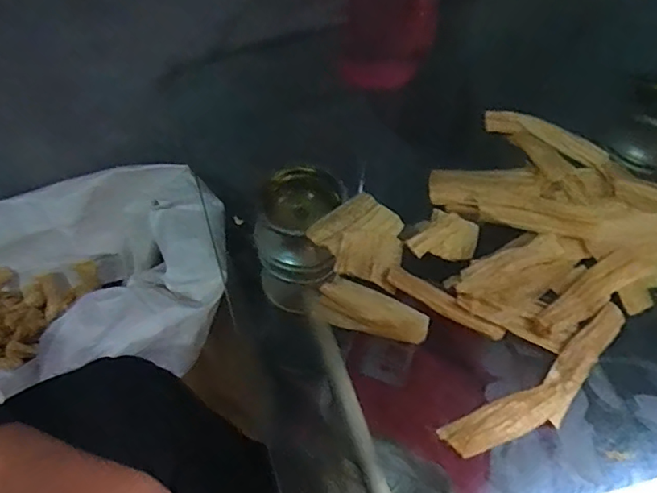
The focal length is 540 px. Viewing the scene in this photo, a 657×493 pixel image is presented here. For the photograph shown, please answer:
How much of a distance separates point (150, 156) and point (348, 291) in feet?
1.099

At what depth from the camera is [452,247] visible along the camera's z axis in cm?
39.6

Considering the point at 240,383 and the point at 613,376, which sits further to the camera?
the point at 240,383

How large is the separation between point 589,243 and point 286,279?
235mm

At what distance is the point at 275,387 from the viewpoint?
61.0 centimetres

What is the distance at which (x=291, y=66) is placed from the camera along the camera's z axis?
0.575 metres

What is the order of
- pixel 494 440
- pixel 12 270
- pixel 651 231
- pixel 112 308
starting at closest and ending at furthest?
pixel 494 440
pixel 651 231
pixel 112 308
pixel 12 270

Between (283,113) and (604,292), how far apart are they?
1.221ft

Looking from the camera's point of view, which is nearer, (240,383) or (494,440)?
(494,440)

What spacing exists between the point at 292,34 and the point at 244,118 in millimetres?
112

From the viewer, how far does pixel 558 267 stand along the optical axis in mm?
378

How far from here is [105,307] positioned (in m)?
0.445

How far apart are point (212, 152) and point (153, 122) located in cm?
8.0

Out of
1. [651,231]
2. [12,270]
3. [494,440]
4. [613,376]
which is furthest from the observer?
[12,270]

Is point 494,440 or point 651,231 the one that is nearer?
point 494,440

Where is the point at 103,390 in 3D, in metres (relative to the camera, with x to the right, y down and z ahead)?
(-0.177, 0.113, 0.410)

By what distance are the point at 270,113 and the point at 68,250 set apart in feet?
0.886

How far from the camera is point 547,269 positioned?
14.79 inches

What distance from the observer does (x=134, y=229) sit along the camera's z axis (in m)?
0.592

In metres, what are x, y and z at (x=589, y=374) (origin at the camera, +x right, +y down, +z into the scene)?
(0.161, 0.080, 0.348)

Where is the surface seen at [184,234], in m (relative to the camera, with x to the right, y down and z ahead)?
(-0.138, -0.011, 0.509)

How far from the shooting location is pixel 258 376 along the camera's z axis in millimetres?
597

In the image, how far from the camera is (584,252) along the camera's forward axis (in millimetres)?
389
